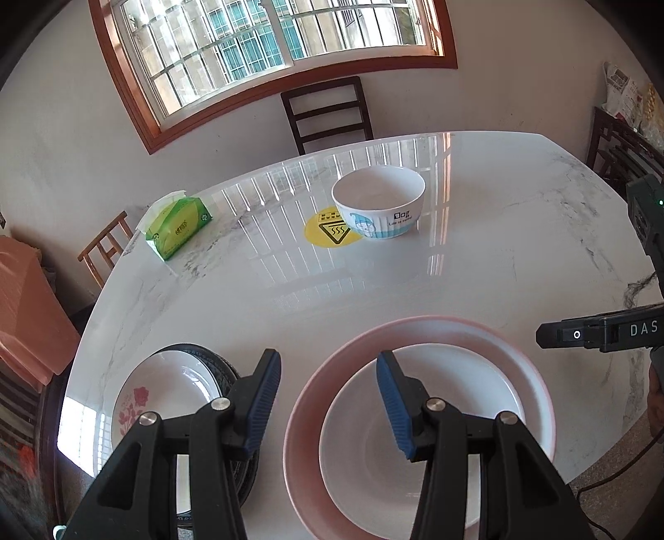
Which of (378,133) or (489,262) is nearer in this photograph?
(489,262)

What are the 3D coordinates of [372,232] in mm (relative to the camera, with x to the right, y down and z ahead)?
(51, -62, 283)

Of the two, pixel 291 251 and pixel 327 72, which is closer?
pixel 291 251

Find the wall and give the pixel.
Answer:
[62, 146]

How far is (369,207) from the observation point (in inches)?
13.10

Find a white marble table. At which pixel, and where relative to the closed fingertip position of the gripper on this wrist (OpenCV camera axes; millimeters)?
(477, 266), offset (171, -58, 122)

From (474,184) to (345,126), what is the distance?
0.84 m

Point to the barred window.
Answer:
(266,46)

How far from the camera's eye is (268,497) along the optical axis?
0.16 m

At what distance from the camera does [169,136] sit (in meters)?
0.87

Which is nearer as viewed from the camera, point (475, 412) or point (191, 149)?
point (475, 412)

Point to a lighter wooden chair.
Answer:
(106, 249)

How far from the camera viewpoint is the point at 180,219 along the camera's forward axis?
41.9 cm

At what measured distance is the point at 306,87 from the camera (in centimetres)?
81.7

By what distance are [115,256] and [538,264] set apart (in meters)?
1.76

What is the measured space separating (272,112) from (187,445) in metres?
1.17

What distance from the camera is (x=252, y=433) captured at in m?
0.07

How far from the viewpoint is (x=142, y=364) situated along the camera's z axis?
22.3 cm

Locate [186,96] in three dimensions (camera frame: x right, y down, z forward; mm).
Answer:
(-725, -980, 887)

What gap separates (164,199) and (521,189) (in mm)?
663

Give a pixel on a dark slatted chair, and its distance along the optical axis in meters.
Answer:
(328, 114), 0.931 meters

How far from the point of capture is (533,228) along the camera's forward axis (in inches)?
10.41
